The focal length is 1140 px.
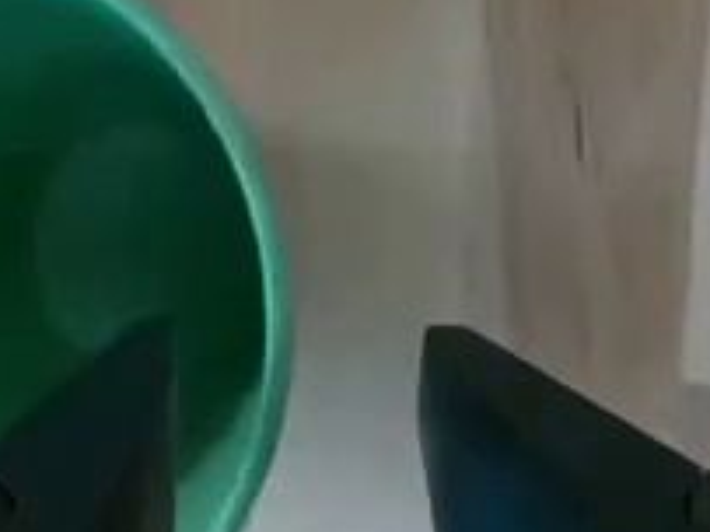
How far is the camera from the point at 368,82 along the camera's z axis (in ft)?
0.767

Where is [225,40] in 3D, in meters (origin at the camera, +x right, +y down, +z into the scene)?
(-0.028, -0.047, 0.234)

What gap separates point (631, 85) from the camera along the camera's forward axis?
23.2 cm

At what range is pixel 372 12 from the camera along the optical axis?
23.2cm

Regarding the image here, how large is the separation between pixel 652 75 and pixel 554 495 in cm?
16.8

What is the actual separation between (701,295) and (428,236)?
0.180 feet

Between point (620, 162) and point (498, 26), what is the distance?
0.120ft

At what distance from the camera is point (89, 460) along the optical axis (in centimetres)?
7.5

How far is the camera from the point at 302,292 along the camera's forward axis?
23.9 cm

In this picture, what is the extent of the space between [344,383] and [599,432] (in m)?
0.158

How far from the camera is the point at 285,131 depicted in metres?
0.235

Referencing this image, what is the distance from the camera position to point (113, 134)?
0.234 metres

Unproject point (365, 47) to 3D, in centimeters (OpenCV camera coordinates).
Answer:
(0.2, -4.5, 23.3)

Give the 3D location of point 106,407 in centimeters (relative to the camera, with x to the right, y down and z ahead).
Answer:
(-1.9, 1.0, 8.4)

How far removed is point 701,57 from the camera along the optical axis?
0.231 metres

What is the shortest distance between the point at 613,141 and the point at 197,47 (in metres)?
0.087

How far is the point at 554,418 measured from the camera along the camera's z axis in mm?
88
